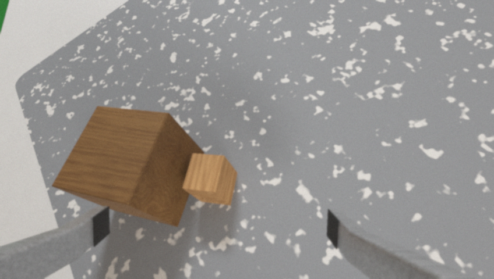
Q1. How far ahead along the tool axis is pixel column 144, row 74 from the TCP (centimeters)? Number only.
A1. 17.8

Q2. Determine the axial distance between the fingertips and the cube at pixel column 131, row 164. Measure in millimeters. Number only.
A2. 38

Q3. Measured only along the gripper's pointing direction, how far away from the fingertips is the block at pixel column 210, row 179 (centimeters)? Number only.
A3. 5.2

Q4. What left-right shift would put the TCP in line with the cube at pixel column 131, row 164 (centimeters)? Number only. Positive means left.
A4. +5.6

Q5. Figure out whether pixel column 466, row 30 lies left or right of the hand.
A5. right

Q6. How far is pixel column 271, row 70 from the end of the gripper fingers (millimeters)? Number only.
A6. 166

